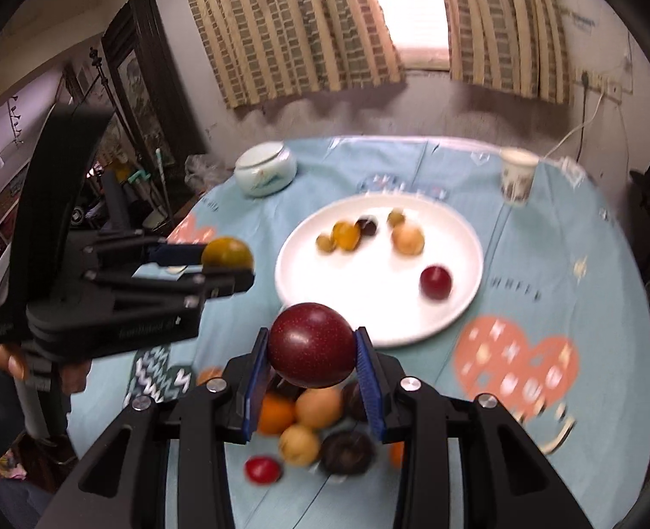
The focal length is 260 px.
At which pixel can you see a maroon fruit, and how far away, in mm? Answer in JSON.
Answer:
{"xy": [311, 351], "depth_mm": 95}

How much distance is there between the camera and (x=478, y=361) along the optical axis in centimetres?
21.9

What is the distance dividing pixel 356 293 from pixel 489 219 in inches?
9.49

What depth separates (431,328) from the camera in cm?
22.3

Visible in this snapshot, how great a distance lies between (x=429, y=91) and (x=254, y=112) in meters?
0.876

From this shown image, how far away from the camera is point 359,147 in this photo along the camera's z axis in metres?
0.589

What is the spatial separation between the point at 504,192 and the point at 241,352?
1.527 ft

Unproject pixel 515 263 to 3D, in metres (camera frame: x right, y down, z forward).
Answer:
(0.250, -0.002, 0.281)

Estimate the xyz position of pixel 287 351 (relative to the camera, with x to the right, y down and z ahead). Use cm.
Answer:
(-1.4, 3.4, 9.8)

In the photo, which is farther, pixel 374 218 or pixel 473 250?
pixel 374 218

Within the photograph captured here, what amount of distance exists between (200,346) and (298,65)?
3.376 feet

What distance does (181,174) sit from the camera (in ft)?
4.714

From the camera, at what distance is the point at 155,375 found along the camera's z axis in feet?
0.935

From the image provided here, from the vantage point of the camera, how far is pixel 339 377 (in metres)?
0.097

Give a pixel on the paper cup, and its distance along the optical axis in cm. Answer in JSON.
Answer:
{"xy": [517, 176], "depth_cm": 31.5}

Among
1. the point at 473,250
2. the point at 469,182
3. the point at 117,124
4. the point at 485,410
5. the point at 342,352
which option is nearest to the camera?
the point at 485,410

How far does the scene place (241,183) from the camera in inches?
20.48

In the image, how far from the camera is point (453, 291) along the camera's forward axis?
0.270 meters
